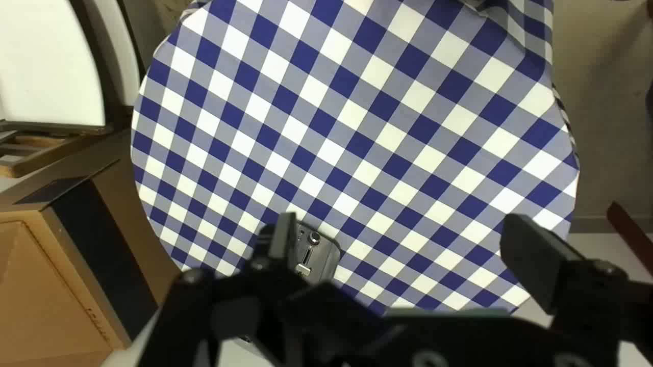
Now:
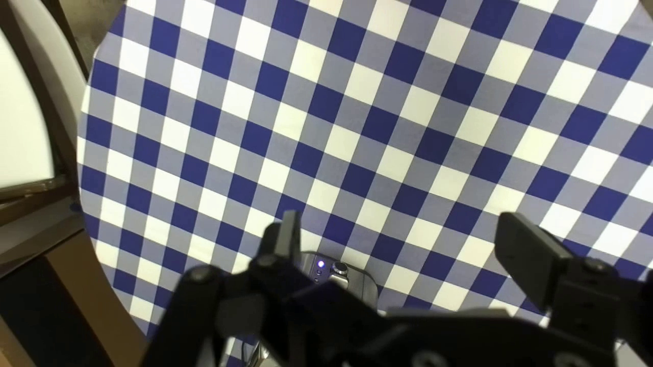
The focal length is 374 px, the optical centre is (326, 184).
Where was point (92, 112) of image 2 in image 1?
[146, 95]
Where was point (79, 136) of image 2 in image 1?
[135, 110]
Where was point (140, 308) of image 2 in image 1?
[168, 235]
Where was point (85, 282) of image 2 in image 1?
[120, 201]
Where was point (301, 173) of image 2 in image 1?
[298, 167]
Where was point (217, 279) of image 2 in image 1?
on the gripper
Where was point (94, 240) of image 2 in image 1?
[138, 184]
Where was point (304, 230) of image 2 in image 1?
[294, 205]
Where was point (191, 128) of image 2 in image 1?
[220, 120]
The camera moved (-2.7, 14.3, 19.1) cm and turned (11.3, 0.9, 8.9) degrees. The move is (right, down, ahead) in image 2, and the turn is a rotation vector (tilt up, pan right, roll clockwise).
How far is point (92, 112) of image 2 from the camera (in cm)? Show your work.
Match in image 1: (146, 95)
Lens distortion: small
With the camera's turn undone = (146, 95) rotated by (-11.3, -0.9, -8.9) degrees = (137, 198)
Parallax in y = 198 - 112 = 86 px
Pixels from centre = 198 - 184 = 14 px
Depth = (focal length × move down - pixels from centre × move ahead) / parallax = (374 × 14.3 - 14 × 19.1) / 86 = (5348.2 - 267.4) / 86 = 5080.8 / 86 = 59.1 cm
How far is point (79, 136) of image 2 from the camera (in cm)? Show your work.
Match in image 1: (135, 110)
Lens distortion: small
With the camera's turn undone = (135, 110) rotated by (-11.3, -0.9, -8.9) degrees = (126, 215)
Parallax in y = 215 - 136 = 79 px
Pixels from centre = 215 - 184 = 31 px
Depth = (focal length × move down - pixels from centre × move ahead) / parallax = (374 × 14.3 - 31 × 19.1) / 79 = (5348.2 - 592.1) / 79 = 4756.1 / 79 = 60.2 cm
